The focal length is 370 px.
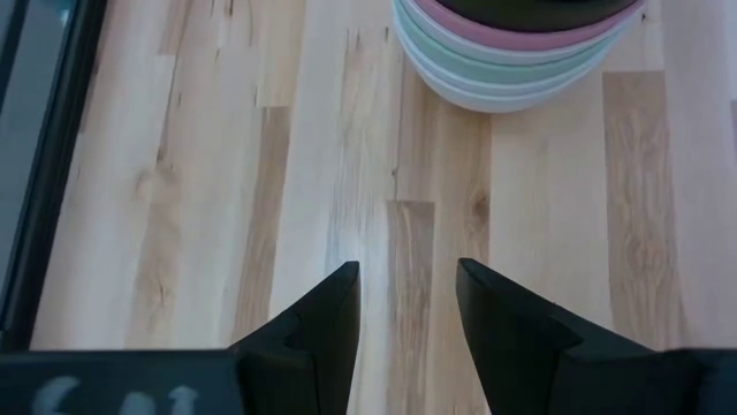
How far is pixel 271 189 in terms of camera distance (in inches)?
12.97

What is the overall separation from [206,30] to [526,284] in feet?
1.248

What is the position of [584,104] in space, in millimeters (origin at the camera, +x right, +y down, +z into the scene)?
(173, -87, 301)

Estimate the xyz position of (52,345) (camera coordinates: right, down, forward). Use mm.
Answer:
(-289, 121, 334)

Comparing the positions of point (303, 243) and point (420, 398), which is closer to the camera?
point (420, 398)

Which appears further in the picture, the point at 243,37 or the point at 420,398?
the point at 243,37

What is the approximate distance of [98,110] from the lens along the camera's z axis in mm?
374

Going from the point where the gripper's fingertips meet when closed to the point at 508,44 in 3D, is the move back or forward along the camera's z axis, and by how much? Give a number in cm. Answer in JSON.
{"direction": "forward", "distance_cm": 7.8}

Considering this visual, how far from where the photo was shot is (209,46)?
0.367 meters

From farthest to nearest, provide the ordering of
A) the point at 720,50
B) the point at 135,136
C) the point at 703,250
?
the point at 135,136 > the point at 720,50 > the point at 703,250

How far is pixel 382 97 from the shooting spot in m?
0.329

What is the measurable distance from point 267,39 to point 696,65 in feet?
1.206

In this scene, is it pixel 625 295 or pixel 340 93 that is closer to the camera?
pixel 625 295

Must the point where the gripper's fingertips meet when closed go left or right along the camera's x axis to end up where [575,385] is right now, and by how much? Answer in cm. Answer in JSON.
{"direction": "right", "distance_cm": 2.1}

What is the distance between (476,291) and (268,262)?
0.256m

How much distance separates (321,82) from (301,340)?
1.032ft

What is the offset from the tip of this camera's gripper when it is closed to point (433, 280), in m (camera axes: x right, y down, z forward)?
(0.039, 0.036, 0.185)

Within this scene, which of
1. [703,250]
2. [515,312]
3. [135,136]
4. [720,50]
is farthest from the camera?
[135,136]

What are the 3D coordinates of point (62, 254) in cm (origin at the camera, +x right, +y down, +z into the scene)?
(-29.3, 4.1, 34.9)

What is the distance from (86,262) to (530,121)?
41.6 centimetres

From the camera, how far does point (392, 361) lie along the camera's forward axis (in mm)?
288

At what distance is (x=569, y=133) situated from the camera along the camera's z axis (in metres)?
0.299

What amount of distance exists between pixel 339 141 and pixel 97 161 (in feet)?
0.800

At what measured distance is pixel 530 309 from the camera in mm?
73

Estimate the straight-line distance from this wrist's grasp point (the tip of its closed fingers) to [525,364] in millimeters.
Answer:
44

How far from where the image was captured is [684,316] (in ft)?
0.862

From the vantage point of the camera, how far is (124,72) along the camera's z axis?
1.238ft
